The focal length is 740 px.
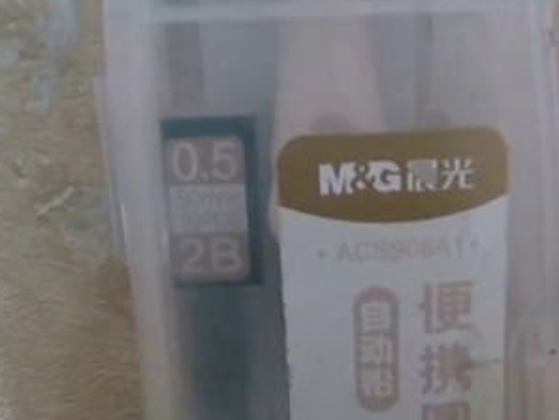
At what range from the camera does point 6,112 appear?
86 mm

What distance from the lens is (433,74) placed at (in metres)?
0.071

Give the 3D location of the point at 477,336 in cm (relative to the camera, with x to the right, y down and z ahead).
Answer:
(2.0, 1.2, 7.1)

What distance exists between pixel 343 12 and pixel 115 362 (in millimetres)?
51

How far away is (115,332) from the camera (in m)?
0.092

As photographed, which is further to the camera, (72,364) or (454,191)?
(72,364)

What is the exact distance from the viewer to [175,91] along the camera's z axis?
73mm

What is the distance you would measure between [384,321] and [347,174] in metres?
0.015

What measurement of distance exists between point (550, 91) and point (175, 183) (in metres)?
0.044

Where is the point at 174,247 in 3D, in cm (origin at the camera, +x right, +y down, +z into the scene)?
(-1.0, 0.4, 7.5)

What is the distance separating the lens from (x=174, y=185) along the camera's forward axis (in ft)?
0.243

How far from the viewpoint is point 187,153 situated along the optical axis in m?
0.073

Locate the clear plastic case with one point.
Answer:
[341,232]

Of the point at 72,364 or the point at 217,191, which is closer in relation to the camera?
the point at 217,191

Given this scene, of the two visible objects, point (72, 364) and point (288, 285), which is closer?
point (288, 285)

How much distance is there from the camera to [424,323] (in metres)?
0.070

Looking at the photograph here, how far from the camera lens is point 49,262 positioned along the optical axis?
90mm
